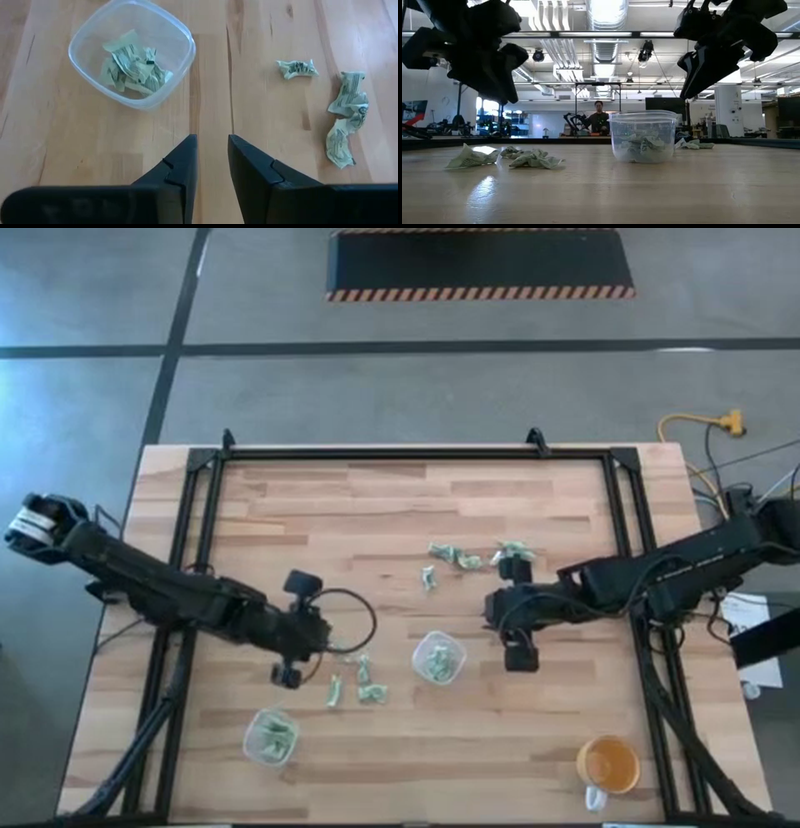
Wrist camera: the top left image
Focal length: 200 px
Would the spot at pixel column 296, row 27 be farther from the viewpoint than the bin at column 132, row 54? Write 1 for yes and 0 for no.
1
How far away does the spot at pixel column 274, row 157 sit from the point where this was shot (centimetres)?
20.3 centimetres
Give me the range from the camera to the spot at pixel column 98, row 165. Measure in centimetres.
18.4 centimetres
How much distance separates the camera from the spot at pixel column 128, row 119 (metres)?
0.198 metres
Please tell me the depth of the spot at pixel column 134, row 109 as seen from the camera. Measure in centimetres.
20.1 centimetres
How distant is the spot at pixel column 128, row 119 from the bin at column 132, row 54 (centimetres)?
6.2 centimetres
